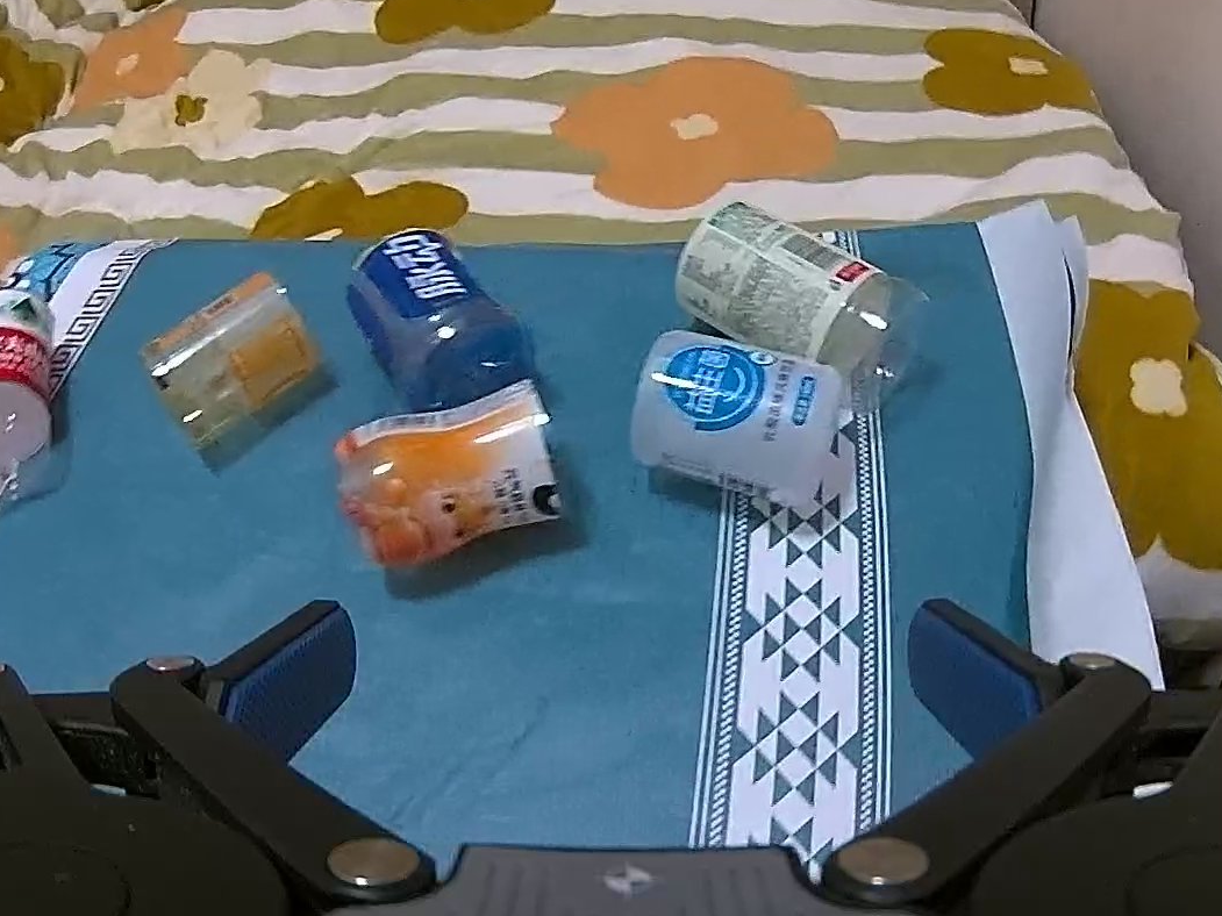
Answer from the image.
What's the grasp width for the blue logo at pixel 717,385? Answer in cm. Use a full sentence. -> To fit around the blue logo at pixel 717,385, the fingers should spread 4.2 centimetres.
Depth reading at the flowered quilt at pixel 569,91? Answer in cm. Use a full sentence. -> In this image, the depth of the flowered quilt at pixel 569,91 is roughly 93.2 centimetres.
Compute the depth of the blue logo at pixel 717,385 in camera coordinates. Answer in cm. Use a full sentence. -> By my estimate, the blue logo at pixel 717,385 is 33.4 centimetres from the camera.
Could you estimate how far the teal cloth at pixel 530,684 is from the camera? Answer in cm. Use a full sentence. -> The depth at the teal cloth at pixel 530,684 is 32.2 centimetres.
